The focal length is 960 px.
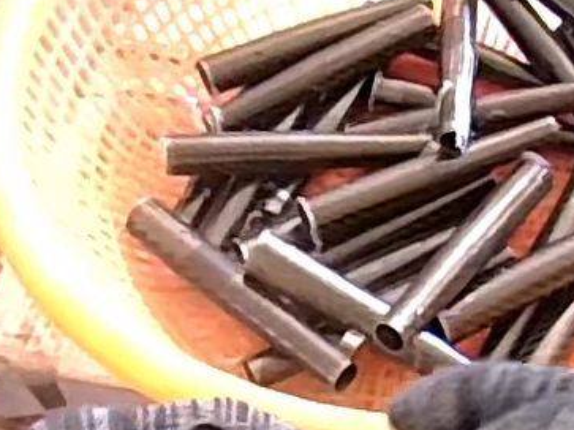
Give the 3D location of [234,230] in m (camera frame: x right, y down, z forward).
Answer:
(-0.028, 0.008, 0.526)

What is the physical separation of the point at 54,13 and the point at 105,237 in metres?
0.117

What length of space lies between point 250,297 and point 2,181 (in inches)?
4.83

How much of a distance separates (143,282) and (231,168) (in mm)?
77

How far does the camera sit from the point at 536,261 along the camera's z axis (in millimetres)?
464

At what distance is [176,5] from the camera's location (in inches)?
22.77

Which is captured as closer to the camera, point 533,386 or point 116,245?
point 533,386

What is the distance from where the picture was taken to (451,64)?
0.520m

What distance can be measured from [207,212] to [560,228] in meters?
0.193

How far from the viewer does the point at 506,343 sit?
1.552 ft

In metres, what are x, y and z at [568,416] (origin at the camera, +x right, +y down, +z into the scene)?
(0.063, 0.045, 0.210)

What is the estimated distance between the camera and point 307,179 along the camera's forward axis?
54.3 centimetres

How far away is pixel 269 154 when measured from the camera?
1.732ft

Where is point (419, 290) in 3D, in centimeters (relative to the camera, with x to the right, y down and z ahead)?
(6.1, 3.5, 44.0)

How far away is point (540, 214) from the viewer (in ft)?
1.682

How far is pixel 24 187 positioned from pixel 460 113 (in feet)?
0.721

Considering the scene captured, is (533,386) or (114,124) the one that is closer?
(533,386)

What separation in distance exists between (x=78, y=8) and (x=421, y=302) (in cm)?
23.9

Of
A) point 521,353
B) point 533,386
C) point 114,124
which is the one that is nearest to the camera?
point 533,386

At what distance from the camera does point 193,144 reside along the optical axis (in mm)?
519

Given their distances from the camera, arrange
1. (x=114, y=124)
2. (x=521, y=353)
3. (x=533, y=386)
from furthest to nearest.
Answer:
(x=114, y=124)
(x=521, y=353)
(x=533, y=386)

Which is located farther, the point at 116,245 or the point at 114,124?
the point at 114,124

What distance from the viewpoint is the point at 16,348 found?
20.24 inches
